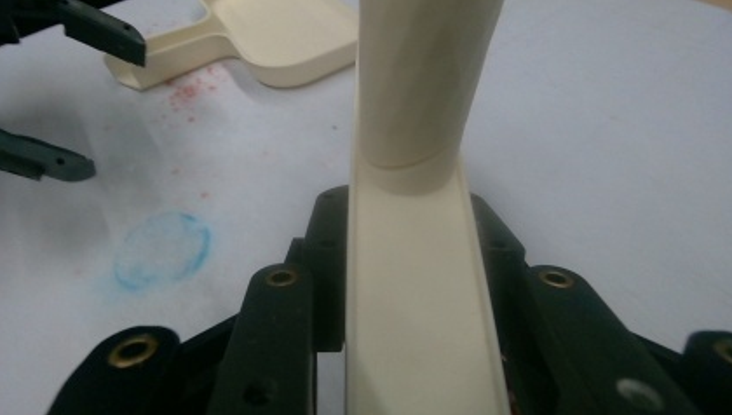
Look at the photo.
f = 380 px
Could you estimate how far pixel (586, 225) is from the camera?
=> roughly 7in
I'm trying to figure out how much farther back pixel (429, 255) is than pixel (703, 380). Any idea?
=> roughly 1in
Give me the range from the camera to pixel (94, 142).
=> roughly 10in
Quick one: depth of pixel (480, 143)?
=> roughly 8in
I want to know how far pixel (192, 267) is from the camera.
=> roughly 7in
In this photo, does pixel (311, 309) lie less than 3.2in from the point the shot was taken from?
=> yes
